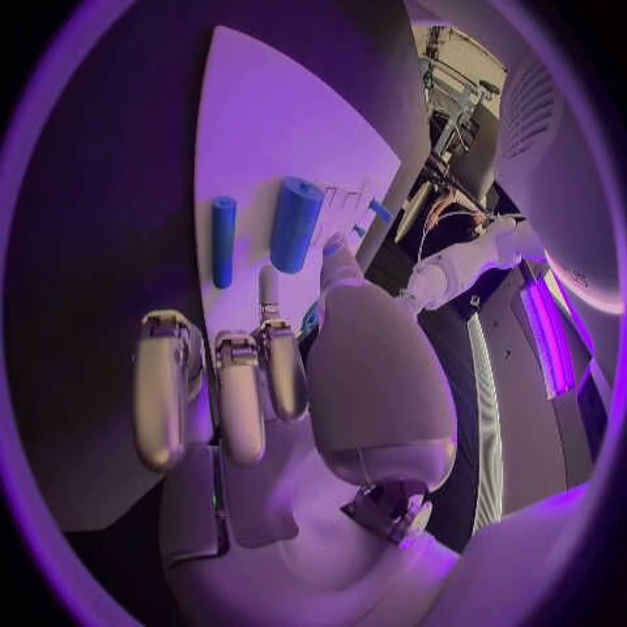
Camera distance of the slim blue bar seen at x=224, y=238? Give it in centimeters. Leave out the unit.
9
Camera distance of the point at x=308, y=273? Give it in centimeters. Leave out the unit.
27
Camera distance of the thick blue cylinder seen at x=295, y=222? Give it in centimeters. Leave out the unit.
12
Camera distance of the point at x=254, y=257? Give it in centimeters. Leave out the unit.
15
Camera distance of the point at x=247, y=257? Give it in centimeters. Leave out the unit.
14
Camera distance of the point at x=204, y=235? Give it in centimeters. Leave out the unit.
10
